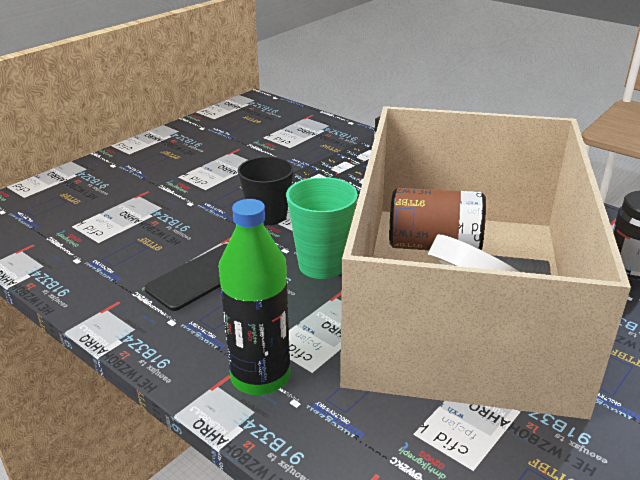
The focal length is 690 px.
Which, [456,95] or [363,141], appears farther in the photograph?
[456,95]

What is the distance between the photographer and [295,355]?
2.577 ft

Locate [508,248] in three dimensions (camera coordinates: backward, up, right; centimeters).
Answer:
(-96.1, -1.2, 26.4)

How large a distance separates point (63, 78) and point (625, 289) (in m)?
0.924

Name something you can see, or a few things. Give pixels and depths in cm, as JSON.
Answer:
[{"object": "cup", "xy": [321, 227], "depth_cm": 85.1}, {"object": "phone", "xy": [188, 281], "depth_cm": 89.1}]

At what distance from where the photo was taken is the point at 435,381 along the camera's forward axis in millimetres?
714

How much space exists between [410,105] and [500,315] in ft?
10.338

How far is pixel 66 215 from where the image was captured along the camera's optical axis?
3.435 ft

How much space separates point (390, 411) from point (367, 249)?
0.693ft

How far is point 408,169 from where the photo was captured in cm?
100.1

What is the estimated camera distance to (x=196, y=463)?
1.732 m

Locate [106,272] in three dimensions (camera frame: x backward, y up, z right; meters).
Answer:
(-0.923, -0.044, -0.288)

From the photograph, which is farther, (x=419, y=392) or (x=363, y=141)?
(x=363, y=141)

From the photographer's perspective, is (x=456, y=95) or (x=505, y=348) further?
(x=456, y=95)

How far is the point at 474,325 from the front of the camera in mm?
665

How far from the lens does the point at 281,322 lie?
27.47 inches

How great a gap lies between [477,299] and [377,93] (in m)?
3.308

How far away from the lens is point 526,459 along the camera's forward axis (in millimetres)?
662
